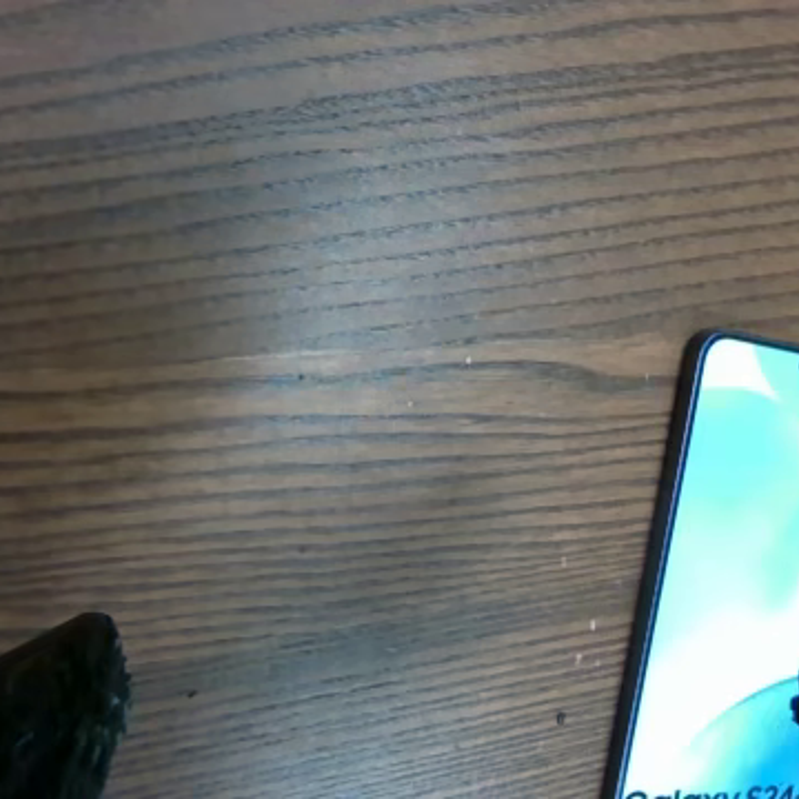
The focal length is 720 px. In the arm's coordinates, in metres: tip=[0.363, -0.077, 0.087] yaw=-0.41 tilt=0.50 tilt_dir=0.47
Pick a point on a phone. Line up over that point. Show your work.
Phone: at (780, 407)
Going straight down, the gripper lands at: (351, 504)
Offset right in the picture ≈ 0.127 m
Offset up in the picture ≈ 0.024 m
Picture right, in the arm's axes = (cos(yaw), sin(yaw)) = (cos(-0.41), sin(-0.41)) = (0.917, -0.399)
Picture up, in the arm's axes = (-sin(yaw), cos(yaw)) = (0.399, 0.917)
Move = offset right * picture right + offset up * picture up = 0.127 * (0.917, -0.399) + 0.024 * (0.399, 0.917) = (0.126, -0.029) m
Goal = tip + move = (0.363, -0.077) + (0.126, -0.029) = (0.489, -0.106) m
Distance to move = sqrt(0.126^2 + (-0.029)^2) = 0.129 m
Lined up already (within 0.02 m)? 0.129 >= 0.02, so no
